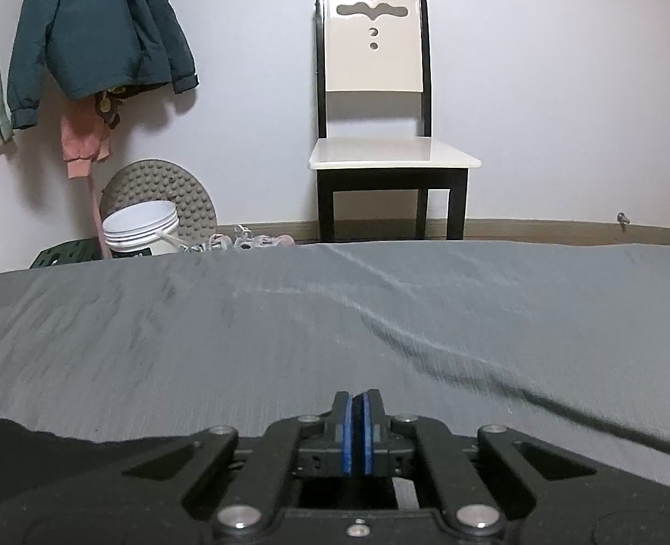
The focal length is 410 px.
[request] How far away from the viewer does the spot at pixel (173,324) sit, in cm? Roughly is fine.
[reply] around 27 centimetres
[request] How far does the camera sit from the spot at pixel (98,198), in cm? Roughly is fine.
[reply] around 137 centimetres
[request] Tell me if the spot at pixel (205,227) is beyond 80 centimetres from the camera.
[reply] yes
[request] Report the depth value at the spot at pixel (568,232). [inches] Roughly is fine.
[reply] around 59 inches
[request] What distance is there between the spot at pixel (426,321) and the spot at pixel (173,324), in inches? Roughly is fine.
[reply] around 7 inches
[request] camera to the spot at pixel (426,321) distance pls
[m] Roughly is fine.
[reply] around 0.26 metres
